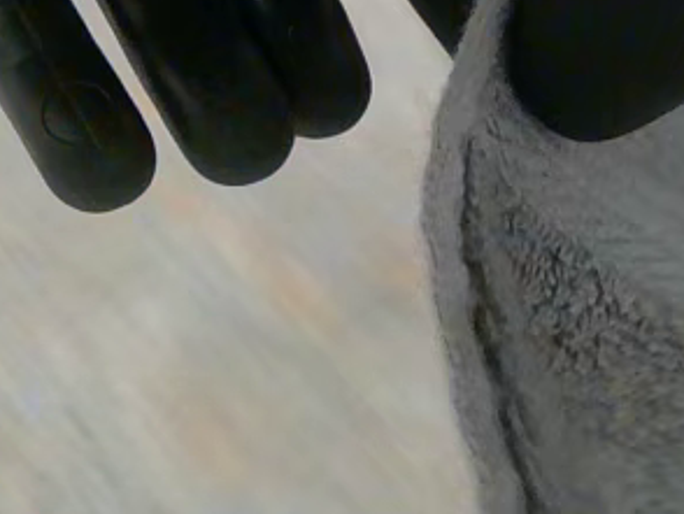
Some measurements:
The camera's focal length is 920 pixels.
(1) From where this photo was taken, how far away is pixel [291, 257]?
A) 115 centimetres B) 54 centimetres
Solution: B)
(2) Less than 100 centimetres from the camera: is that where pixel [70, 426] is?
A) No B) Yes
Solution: B)
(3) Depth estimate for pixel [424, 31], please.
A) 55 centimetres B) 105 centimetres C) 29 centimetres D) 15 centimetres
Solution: A)
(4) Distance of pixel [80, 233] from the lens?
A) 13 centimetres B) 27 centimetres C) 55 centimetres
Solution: C)
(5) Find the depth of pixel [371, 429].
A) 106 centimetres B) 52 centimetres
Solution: B)
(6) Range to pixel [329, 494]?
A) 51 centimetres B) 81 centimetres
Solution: A)
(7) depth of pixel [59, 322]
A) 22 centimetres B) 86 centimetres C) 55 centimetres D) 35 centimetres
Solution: C)
